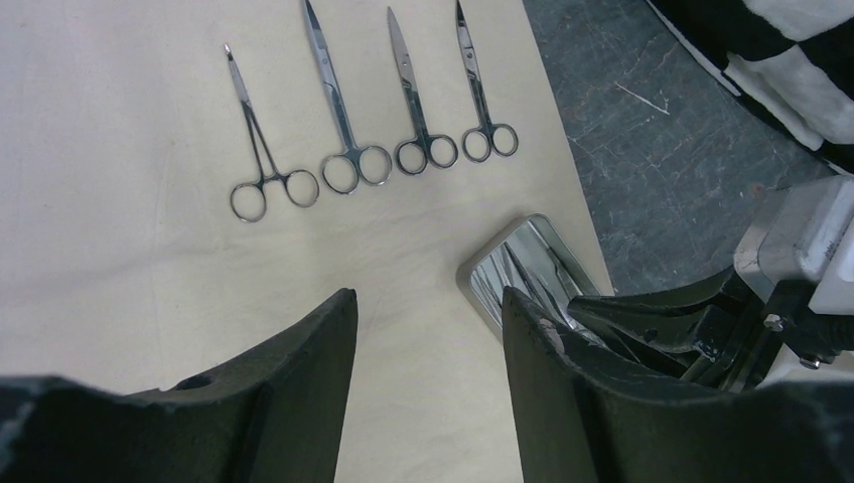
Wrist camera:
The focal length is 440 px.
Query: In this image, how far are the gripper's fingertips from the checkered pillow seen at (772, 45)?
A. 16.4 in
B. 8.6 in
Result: A
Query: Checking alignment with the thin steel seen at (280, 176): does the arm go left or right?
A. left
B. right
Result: A
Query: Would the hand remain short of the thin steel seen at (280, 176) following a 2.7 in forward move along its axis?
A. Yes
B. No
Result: A
